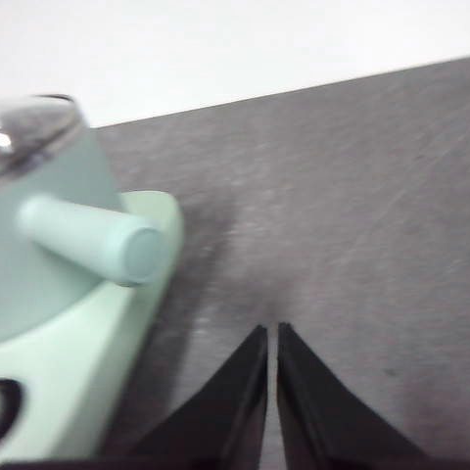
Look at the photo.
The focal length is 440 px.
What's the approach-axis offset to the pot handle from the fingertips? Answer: Estimated 6.9 cm.
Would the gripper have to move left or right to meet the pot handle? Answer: It's left for the pot handle.
